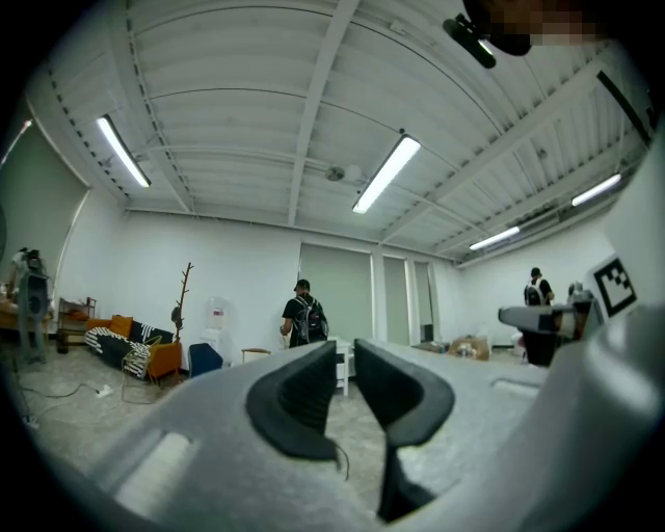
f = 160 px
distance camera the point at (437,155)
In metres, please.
1.462
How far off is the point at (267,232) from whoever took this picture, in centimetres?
269.0
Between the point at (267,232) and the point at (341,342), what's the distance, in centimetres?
228.8
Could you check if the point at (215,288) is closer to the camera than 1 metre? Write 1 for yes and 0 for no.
0
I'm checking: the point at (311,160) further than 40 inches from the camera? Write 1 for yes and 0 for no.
1
